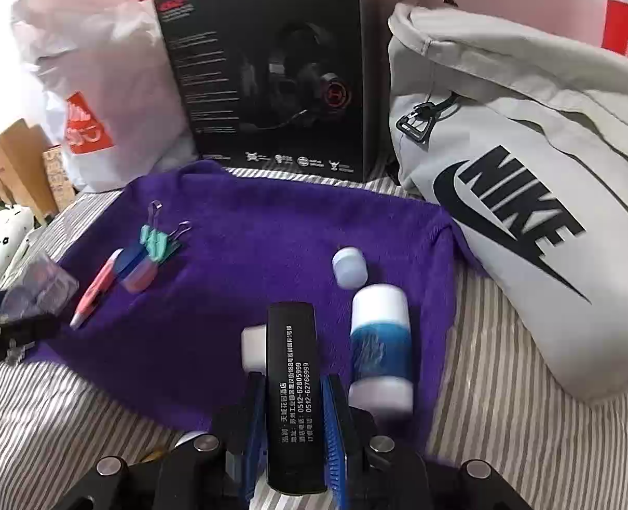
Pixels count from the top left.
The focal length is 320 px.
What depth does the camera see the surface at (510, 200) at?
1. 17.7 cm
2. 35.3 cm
1
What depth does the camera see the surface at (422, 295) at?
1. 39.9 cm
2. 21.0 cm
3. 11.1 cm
2
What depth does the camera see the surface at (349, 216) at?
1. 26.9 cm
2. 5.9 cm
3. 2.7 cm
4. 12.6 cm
1
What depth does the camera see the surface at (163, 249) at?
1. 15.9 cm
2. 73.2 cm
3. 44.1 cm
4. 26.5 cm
4
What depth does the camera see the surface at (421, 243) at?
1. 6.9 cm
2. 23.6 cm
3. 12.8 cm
2
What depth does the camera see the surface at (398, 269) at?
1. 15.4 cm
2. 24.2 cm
2
